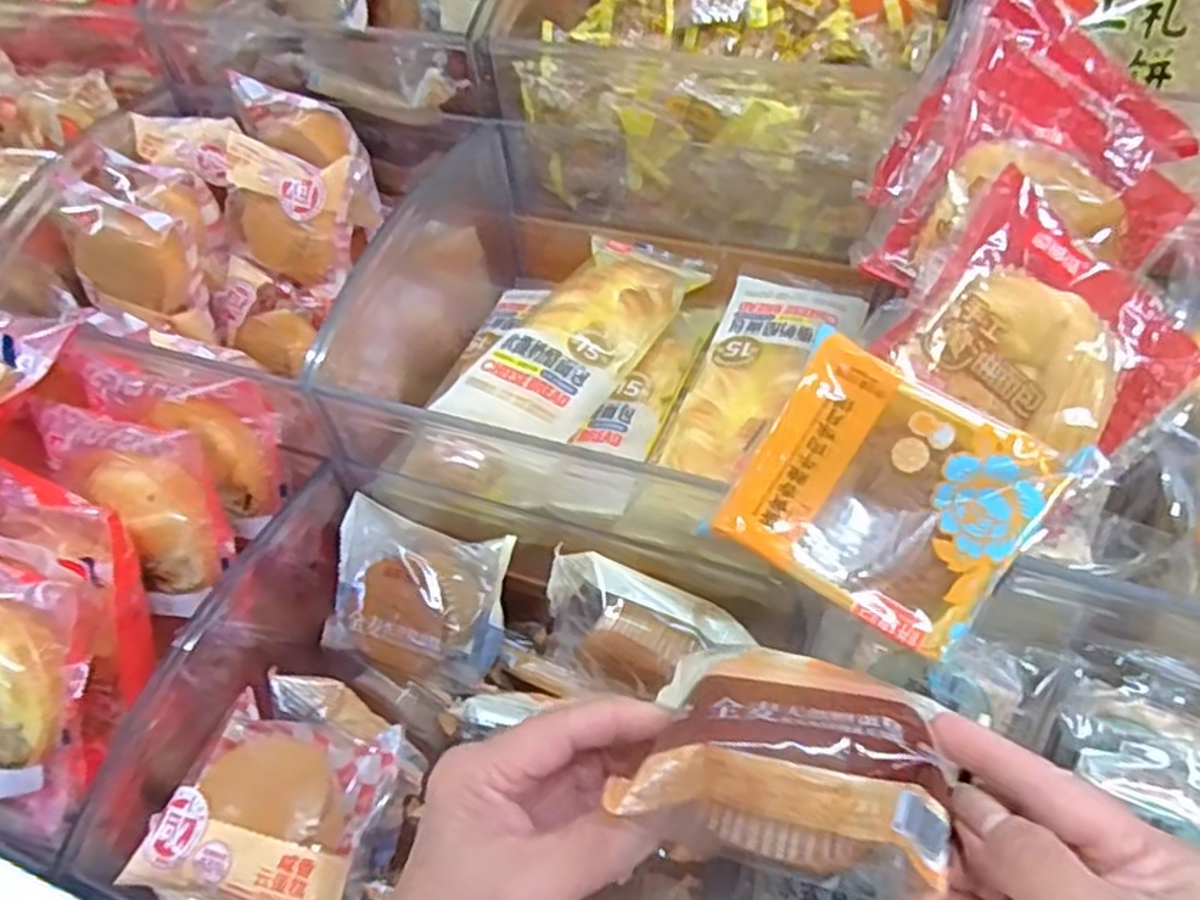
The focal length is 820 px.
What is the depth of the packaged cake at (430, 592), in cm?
50.4
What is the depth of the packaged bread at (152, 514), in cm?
47.7
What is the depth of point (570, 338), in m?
0.542
